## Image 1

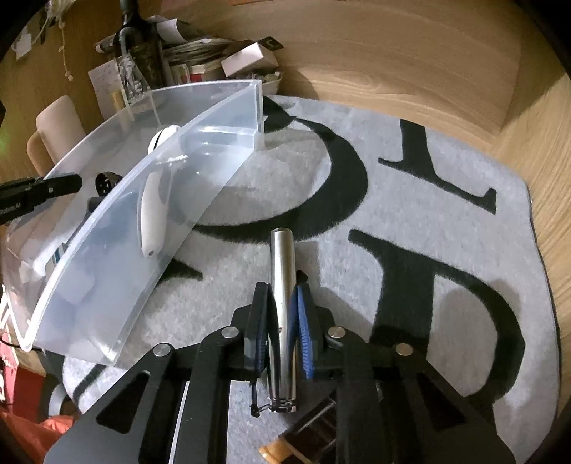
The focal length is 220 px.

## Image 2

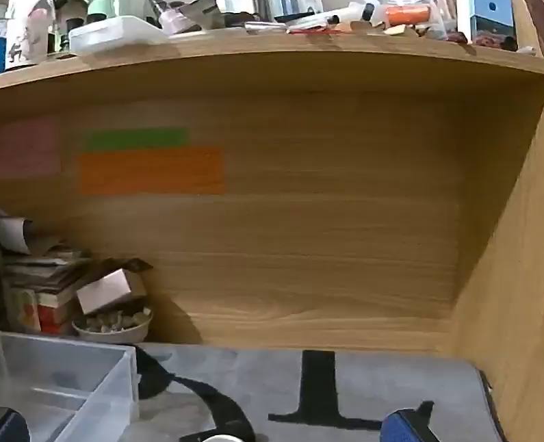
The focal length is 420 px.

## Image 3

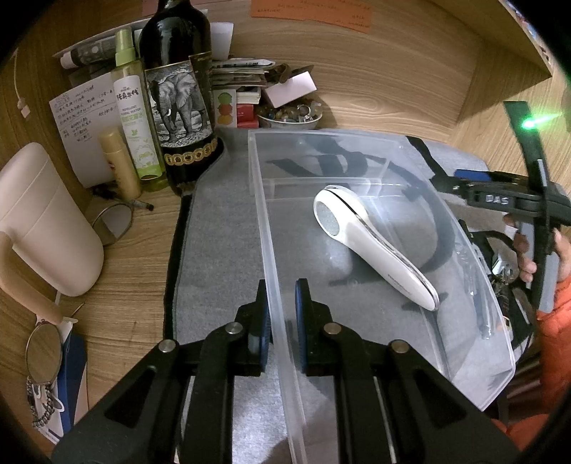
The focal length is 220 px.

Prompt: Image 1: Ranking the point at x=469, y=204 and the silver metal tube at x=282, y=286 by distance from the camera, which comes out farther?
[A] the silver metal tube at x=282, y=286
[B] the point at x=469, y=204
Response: [B] the point at x=469, y=204

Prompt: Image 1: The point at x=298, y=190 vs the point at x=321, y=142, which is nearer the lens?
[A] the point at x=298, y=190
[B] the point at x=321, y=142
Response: [A] the point at x=298, y=190

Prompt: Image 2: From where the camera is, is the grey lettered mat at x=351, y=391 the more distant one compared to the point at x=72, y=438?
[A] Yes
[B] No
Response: [A] Yes

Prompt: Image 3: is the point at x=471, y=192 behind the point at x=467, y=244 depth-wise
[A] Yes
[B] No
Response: [A] Yes

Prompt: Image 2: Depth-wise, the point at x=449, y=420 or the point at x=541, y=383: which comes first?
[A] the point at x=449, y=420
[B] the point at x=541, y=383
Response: [B] the point at x=541, y=383

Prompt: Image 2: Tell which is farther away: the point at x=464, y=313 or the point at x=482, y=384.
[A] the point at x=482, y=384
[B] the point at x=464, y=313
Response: [B] the point at x=464, y=313

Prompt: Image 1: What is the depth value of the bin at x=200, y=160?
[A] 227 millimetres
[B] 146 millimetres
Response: [B] 146 millimetres

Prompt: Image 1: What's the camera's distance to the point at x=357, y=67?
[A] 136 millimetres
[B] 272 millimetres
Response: [B] 272 millimetres

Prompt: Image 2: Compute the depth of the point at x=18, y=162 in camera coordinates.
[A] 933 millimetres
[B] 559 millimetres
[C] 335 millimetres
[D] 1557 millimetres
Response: [B] 559 millimetres

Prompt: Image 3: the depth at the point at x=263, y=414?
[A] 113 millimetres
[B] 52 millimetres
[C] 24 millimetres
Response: [A] 113 millimetres

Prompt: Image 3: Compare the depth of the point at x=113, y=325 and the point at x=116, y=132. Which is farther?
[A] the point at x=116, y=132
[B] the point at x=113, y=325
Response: [A] the point at x=116, y=132

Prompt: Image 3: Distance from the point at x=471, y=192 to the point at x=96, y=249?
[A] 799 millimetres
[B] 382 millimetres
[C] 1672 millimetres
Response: [B] 382 millimetres

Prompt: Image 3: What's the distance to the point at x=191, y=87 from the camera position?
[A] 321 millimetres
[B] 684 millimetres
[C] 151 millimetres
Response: [C] 151 millimetres

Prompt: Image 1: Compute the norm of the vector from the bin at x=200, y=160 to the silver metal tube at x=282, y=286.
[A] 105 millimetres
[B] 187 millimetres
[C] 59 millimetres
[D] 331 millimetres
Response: [A] 105 millimetres

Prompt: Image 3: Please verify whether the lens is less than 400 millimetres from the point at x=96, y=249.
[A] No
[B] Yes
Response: [B] Yes

